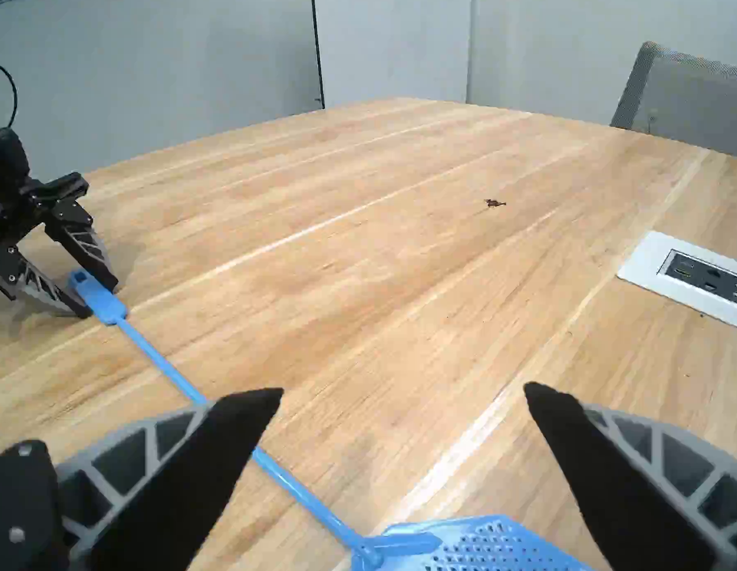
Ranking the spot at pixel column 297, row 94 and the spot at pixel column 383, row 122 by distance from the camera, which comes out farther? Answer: the spot at pixel column 297, row 94
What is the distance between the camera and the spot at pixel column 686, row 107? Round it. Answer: about 78 cm
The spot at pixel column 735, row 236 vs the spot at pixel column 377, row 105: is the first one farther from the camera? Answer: no
